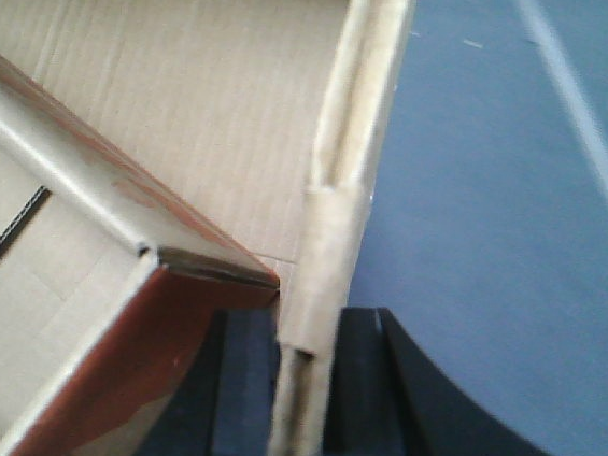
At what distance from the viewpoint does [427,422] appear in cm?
7.4

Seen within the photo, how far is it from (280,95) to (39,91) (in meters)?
0.12

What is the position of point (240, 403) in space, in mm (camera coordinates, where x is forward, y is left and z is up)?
(83, 10, -27)

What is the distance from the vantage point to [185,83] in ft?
0.95

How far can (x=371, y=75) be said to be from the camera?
106mm

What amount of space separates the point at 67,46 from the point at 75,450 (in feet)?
0.76

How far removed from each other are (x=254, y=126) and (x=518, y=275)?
394 millimetres

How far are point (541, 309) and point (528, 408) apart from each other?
101 mm

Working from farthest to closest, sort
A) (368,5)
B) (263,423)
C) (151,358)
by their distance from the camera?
(151,358) > (368,5) > (263,423)

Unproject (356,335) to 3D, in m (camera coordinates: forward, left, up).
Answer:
(0.101, -0.010, -0.020)

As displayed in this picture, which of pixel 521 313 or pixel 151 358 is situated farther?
pixel 521 313

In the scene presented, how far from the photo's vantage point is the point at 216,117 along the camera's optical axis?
0.28 meters

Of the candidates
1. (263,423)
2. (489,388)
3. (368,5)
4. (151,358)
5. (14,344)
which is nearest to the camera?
(263,423)

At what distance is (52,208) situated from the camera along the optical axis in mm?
278

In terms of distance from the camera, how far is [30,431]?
132 mm

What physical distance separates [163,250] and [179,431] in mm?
69

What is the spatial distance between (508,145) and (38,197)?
0.56 metres

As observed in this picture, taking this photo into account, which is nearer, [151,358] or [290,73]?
[151,358]

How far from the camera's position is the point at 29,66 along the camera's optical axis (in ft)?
0.97

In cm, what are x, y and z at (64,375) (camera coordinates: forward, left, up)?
(13.4, 6.0, -3.7)

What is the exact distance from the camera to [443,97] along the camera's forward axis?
70.4cm

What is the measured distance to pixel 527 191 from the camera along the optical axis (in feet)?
2.07

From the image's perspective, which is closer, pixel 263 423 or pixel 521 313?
pixel 263 423
